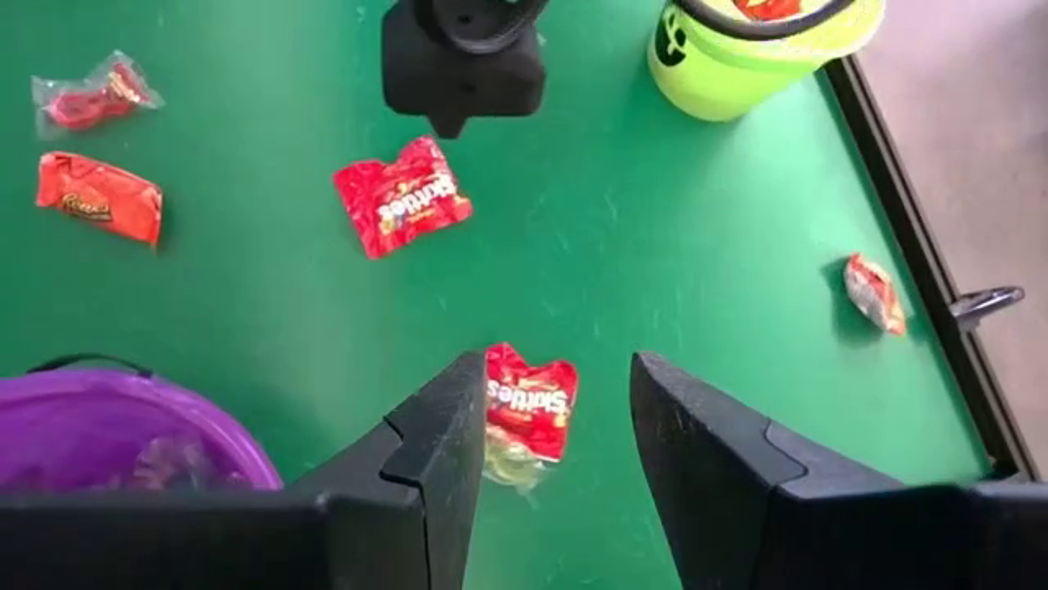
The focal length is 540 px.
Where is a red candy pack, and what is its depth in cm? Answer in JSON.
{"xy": [405, 202], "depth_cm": 37.1}
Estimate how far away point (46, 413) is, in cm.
22.2
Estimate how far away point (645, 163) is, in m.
0.435
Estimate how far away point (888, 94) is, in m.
1.682
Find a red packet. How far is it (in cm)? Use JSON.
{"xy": [89, 189], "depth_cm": 32.5}
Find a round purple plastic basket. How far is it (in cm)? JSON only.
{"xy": [82, 415], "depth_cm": 23.8}
